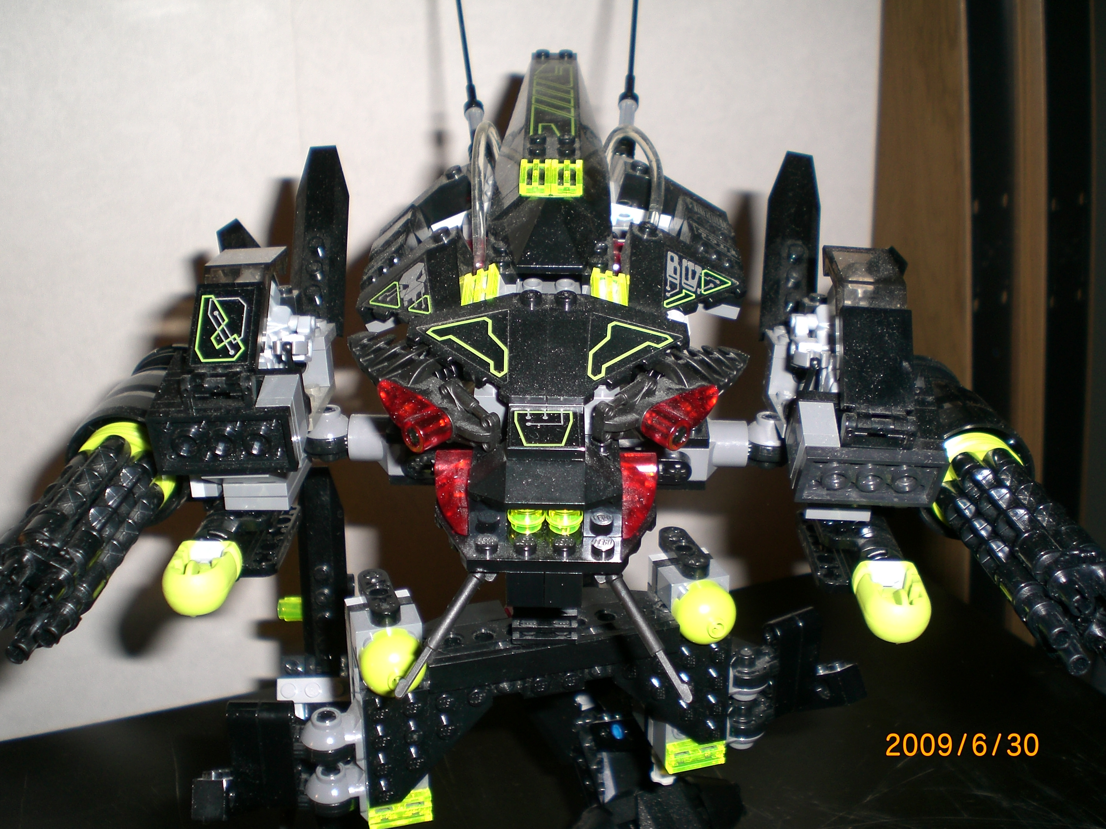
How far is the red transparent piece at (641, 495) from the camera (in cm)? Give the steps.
Edge pixels: (632, 451), (634, 535)
Real size ~ 1.8 cm
Apparent size = sqrt((634 - 632)**2 + (535 - 451)**2) = 84 px
Focal length ~ 1210 px
Distance = focal length * real size / apparent size = 1210 * 1.8 / 84 = 25.9 cm
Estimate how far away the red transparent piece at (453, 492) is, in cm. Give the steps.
Edge pixels: (461, 449), (457, 533)
Real size ~ 1.8 cm
Apparent size = sqrt((461 - 457)**2 + (533 - 449)**2) = 84 px
Distance = focal length * real size / apparent size = 1210 * 1.8 / 84 = 25.9 cm
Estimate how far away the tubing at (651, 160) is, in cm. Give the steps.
Edge pixels: (606, 137), (661, 209)
Real size ~ 2.6 cm
Apparent size = sqrt((661 - 606)**2 + (209 - 137)**2) = 91 px
Distance = focal length * real size / apparent size = 1210 * 2.6 / 91 = 34.6 cm
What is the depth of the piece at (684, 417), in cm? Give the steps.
Edge pixels: (711, 384), (663, 446)
Real size ~ 1.7 cm
Apparent size = sqrt((711 - 663)**2 + (446 - 384)**2) = 78 px
Distance = focal length * real size / apparent size = 1210 * 1.7 / 78 = 26.4 cm
